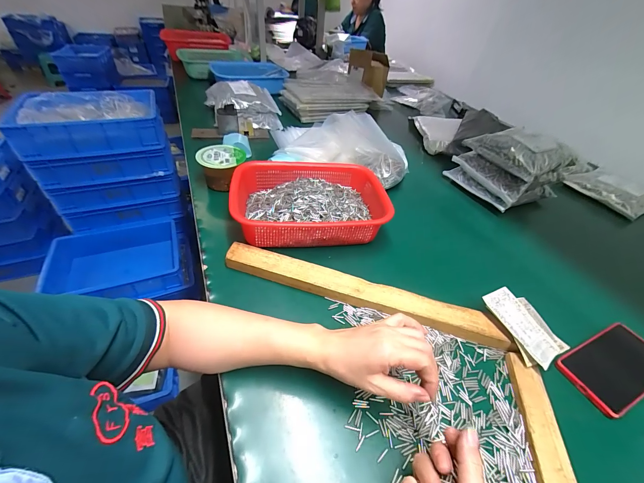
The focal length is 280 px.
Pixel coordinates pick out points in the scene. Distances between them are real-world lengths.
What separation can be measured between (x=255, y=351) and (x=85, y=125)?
970mm

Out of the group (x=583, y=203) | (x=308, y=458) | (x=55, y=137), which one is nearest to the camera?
(x=308, y=458)

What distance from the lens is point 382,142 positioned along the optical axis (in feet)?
1.972

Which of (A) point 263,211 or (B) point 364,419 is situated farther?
(A) point 263,211

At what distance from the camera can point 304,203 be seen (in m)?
0.516

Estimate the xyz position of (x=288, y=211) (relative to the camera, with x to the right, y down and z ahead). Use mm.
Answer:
(-63, -57, 518)

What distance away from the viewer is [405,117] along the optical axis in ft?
3.611

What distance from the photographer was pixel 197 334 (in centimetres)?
31.4

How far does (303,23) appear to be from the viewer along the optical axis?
149.4 centimetres

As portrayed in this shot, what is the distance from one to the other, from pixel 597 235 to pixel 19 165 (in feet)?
6.344

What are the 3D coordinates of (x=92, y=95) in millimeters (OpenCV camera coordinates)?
(-826, -528, 992)

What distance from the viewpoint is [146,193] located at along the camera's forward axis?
1049 millimetres

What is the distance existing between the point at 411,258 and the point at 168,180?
97.0 centimetres

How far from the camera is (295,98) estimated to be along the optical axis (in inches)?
37.06

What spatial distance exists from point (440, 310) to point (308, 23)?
1713 millimetres

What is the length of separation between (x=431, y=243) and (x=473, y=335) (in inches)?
7.77

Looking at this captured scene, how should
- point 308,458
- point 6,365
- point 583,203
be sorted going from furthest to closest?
1. point 583,203
2. point 308,458
3. point 6,365

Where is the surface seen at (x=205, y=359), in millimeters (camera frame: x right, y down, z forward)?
(-130, 132, 309)

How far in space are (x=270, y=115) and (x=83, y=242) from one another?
2.879 ft

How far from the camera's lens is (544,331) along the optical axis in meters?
0.417

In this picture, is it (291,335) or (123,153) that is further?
(123,153)

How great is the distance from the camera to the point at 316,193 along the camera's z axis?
53.7 centimetres

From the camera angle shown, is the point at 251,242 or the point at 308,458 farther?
the point at 251,242
